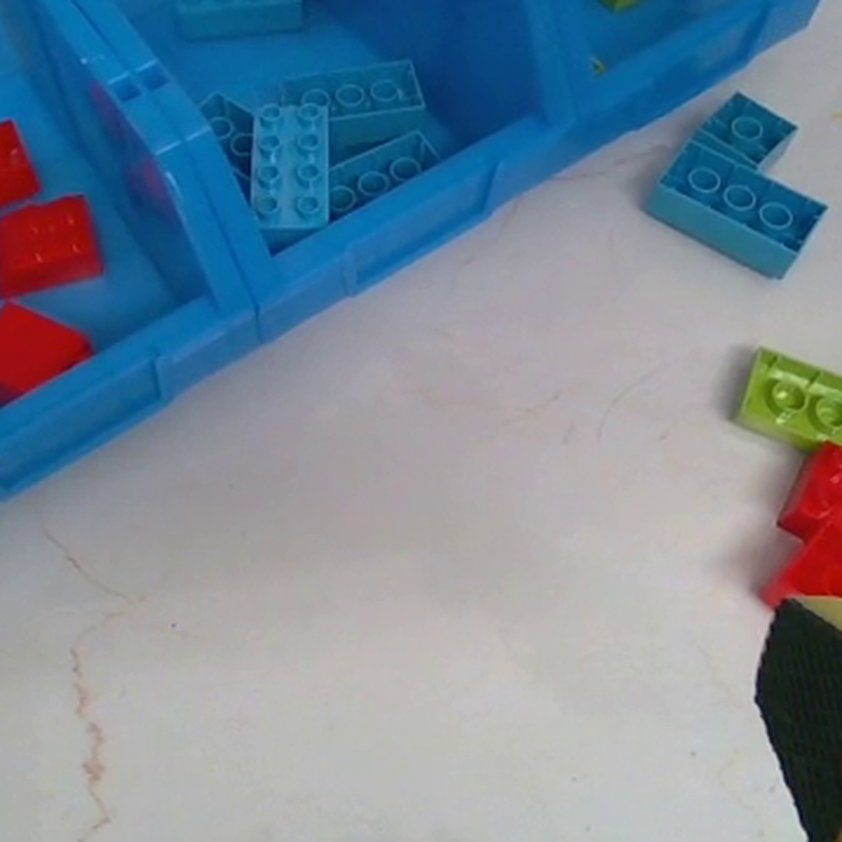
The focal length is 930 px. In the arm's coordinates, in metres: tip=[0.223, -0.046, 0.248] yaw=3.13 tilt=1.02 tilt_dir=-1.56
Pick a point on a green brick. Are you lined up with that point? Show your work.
Green brick: at (796, 399)
Spot straight below the gripper: (345, 817)
Offset right in the image ≈ 0.177 m
Offset up in the image ≈ 0.139 m
Image right, in the arm's axes = (cos(yaw), sin(yaw)) = (cos(3.13), sin(3.13)) = (-1.000, 0.012)
Image up, in the arm's axes = (-sin(yaw), cos(yaw)) = (-0.012, -1.000)
Move = offset right × image right + offset up × image up = 0.177 × (-1.000, 0.012) + 0.139 × (-0.012, -1.000) = (-0.179, -0.137) m
Target = tip + move = (0.223, -0.046) + (-0.179, -0.137) = (0.044, -0.183) m
Length of the move = √((-0.179)² + (-0.137)²) = 0.225 m
Lined up (within 0.02 m)? 0.225 ≥ 0.02, so no
